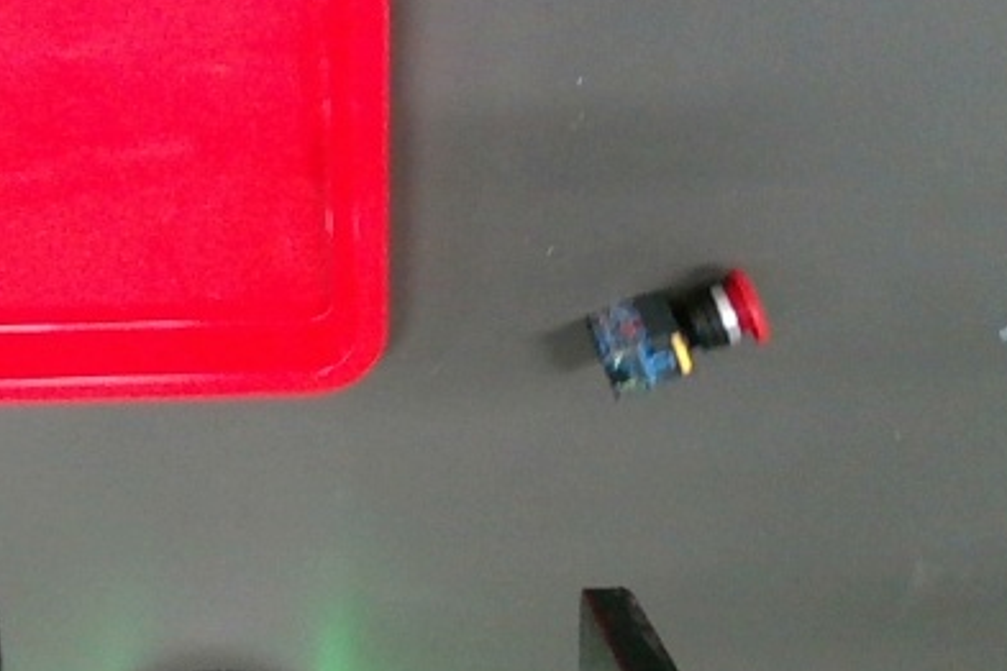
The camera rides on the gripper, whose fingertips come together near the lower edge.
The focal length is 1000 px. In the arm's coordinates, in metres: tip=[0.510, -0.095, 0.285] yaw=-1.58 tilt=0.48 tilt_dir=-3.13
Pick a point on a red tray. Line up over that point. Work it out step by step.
Red tray: at (44, 39)
Where the gripper would land: (316, 52)
Error right in the image ≈ -0.111 m
Error up in the image ≈ 0.008 m
Image right, in the arm's axes = (cos(yaw), sin(yaw)) = (cos(-1.58), sin(-1.58)) = (-0.009, -1.000)
Image up, in the arm's axes = (-sin(yaw), cos(yaw)) = (1.000, -0.009)
Move = error right * image right + error up * image up = -0.111 * (-0.009, -1.000) + 0.008 * (1.000, -0.009) = (0.009, 0.111) m
New position = tip + move = (0.510, -0.095) + (0.009, 0.111) = (0.519, 0.016) m
Length of the move = sqrt(0.009^2 + 0.111^2) = 0.111 m
Lined up before moving (within 0.02 m)? 0.111 >= 0.02, so no
